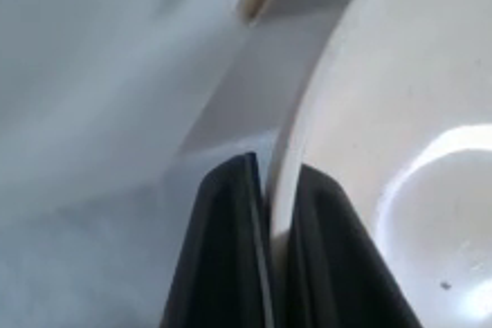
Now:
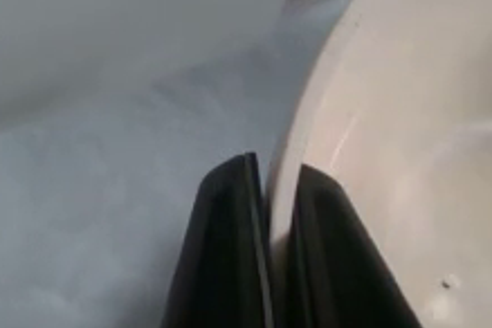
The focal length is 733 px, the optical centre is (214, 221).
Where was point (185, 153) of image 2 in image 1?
[80, 266]
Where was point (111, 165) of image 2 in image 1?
[16, 273]
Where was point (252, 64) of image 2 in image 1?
[139, 194]
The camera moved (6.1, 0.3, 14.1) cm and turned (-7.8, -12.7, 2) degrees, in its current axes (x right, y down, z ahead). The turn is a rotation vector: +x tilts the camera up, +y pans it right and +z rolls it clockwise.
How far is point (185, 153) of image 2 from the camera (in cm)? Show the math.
Same point in image 1: (80, 266)
Lens distortion: small
Corrected for the turn = (80, 266) rotated by (7.8, 12.7, -2) degrees = (244, 168)
Parallax in x = 244 - 185 = 59 px
Pixels from centre = 244 - 214 = 30 px
Depth = (focal length × move right - pixels from centre × move ahead) / parallax = (733 × 6.1 - 30 × 14.1) / 59 = (4471.3 - 423) / 59 = 4048.3 / 59 = 68.6 cm
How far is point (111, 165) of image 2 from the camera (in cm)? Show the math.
Same point in image 1: (16, 273)
Lens distortion: small
Corrected for the turn = (16, 273) rotated by (7.8, 12.7, -2) degrees = (183, 176)
Parallax in x = 183 - 111 = 72 px
Pixels from centre = 183 - 214 = -31 px
Depth = (focal length × move right - pixels from centre × move ahead) / parallax = (733 × 6.1 - (-31) × 14.1) / 72 = (4471.3 - (-437.1)) / 72 = 4908.4 / 72 = 68.2 cm
